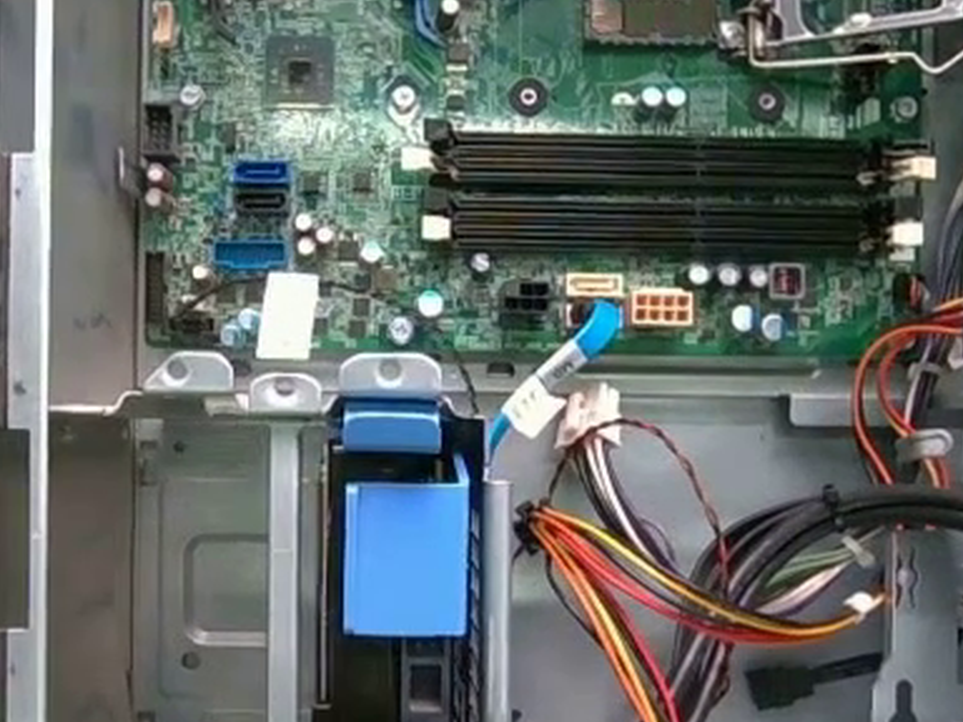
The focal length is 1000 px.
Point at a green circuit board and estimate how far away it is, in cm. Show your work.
Pixel: (307, 68)
Edges: (147, 78), (920, 84)
Span in pixels = sqrt((920 - 147)**2 + (84 - 78)**2) = 773 px
Real span ~ 24.1 cm
Depth = focal length * real span / span in pixels = 1000 * 24.1 / 773 = 31.2 cm
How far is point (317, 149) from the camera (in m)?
0.307
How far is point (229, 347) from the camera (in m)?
0.308
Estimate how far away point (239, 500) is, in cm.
32.1
